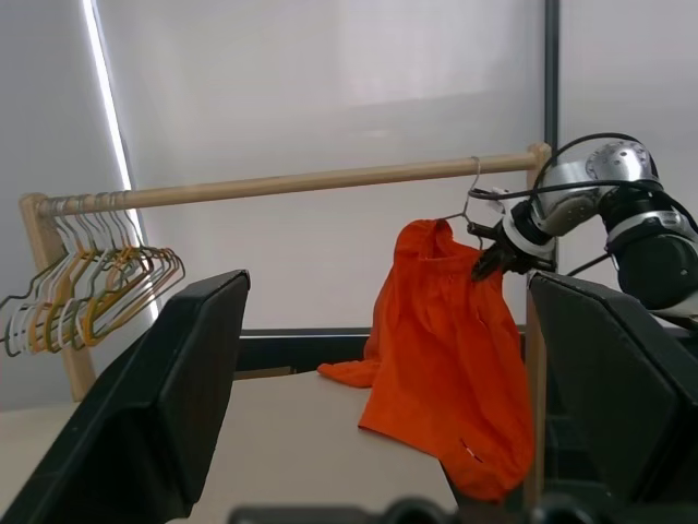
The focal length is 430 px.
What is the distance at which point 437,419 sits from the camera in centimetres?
53.7

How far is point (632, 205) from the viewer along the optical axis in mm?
380

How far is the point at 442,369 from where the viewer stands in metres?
0.59

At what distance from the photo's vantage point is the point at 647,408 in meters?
0.07

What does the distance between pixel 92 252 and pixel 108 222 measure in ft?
0.19

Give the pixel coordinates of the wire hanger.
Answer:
(464, 212)

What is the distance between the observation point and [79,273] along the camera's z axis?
0.65m

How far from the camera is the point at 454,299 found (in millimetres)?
590

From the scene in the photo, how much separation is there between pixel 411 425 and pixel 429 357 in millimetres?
105

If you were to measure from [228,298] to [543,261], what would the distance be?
492mm

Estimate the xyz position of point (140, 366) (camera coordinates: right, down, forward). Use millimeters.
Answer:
(-32, 16, 66)

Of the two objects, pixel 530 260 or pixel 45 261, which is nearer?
pixel 530 260

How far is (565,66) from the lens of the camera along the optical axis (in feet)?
3.20

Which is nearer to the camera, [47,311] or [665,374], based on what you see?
[665,374]

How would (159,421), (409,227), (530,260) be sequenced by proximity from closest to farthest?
(159,421) → (530,260) → (409,227)

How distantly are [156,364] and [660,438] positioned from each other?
7.7cm

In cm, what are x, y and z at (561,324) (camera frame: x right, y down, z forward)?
(4.7, 1.4, 9.3)

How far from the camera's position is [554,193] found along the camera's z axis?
1.453 ft
